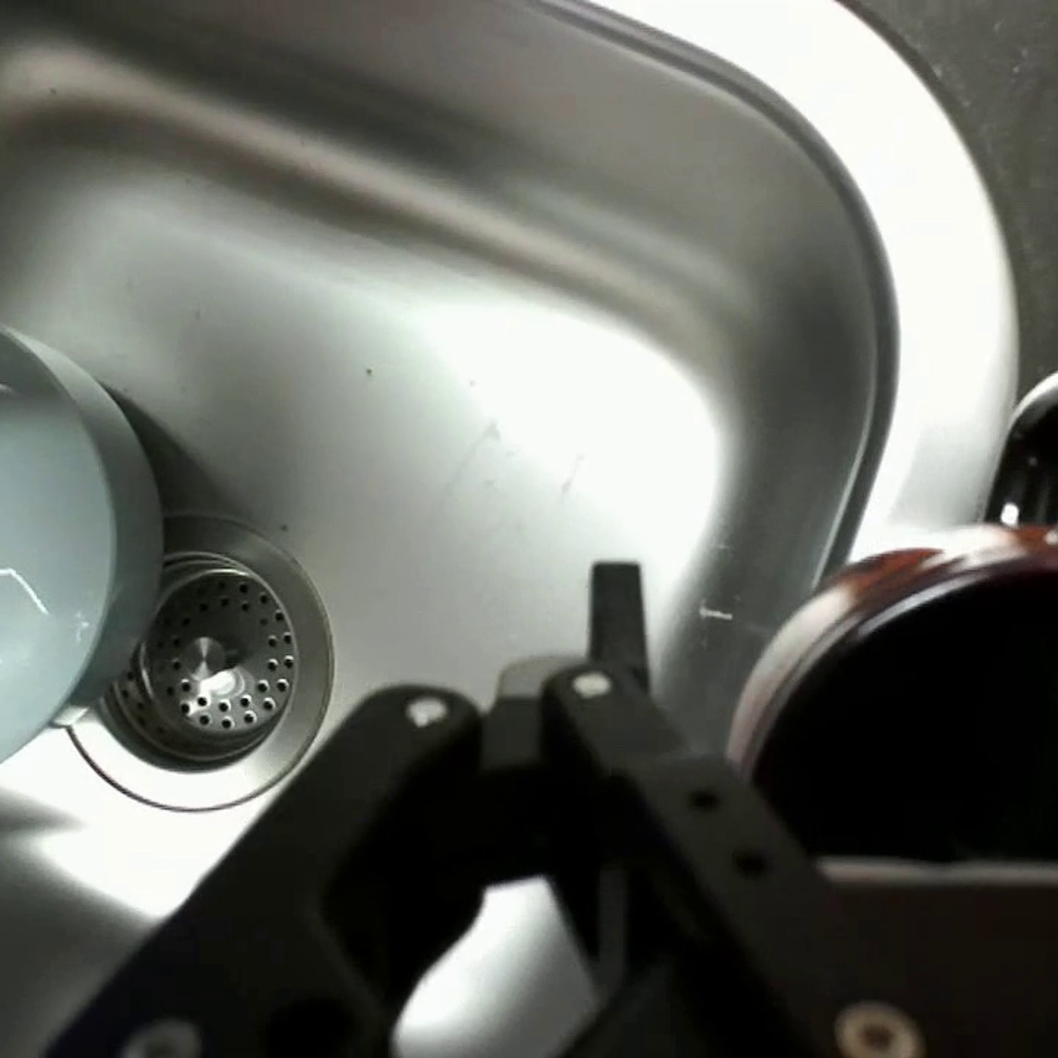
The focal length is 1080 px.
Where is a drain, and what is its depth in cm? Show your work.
Location: (200, 729)
Edges: (158, 804), (278, 549)
Span in the image = √((278 − 158)² + (804 − 549)²) = 282 px
Actual span ≈ 11.6 cm
Depth = focal length × actual span / span in the image = 1080 × 11.6 / 282 = 44.4 cm
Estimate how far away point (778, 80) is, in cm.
24.7
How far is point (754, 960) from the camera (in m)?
0.075
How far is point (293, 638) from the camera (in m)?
0.430
